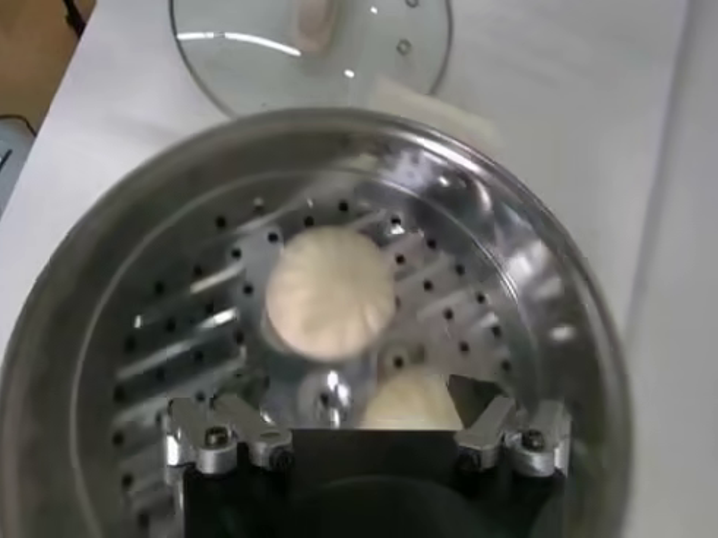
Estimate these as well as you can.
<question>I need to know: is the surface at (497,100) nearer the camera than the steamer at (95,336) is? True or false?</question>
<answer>false</answer>
